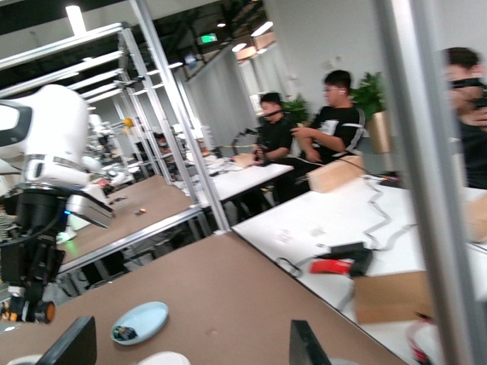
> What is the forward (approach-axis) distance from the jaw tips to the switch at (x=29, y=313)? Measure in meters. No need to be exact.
~0.30 meters
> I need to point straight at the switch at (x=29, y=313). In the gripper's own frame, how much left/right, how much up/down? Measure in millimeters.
258 millimeters to the left; 130 millimeters down
